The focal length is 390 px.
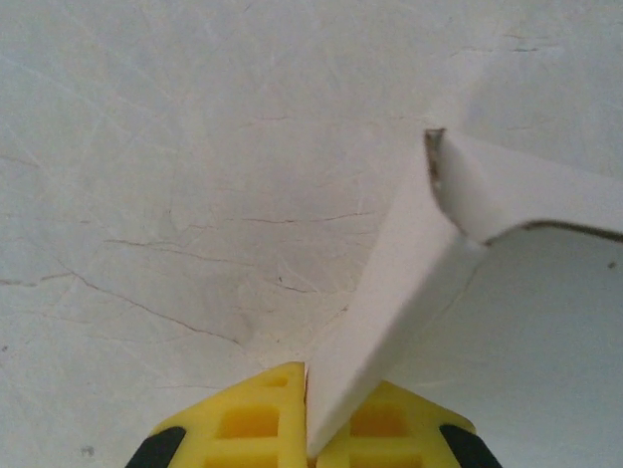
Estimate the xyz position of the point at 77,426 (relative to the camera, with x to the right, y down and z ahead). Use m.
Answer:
(-0.079, 0.065, 0.130)

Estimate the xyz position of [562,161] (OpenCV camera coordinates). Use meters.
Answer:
(0.090, -0.026, 0.140)

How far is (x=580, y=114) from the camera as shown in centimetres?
14.0

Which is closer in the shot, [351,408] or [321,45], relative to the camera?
[351,408]

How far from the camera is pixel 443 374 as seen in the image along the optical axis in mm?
135

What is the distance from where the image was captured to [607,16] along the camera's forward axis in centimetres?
13.9

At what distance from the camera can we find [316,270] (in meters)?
0.134

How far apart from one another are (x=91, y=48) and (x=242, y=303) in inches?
3.81

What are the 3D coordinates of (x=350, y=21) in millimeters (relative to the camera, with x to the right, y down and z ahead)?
(13, -72, 132)

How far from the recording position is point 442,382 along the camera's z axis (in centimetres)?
13.5

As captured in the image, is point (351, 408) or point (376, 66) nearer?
point (351, 408)

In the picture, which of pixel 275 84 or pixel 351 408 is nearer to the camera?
pixel 351 408

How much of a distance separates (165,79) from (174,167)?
0.095ft

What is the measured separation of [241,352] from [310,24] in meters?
0.113

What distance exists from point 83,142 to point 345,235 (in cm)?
9.2

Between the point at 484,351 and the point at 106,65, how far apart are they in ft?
0.509

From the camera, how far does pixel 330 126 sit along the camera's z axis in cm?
13.3

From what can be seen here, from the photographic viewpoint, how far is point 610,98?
0.140 metres

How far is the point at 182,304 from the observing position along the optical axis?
131 mm

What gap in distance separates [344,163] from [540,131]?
0.072 metres

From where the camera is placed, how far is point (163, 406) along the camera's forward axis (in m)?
0.132
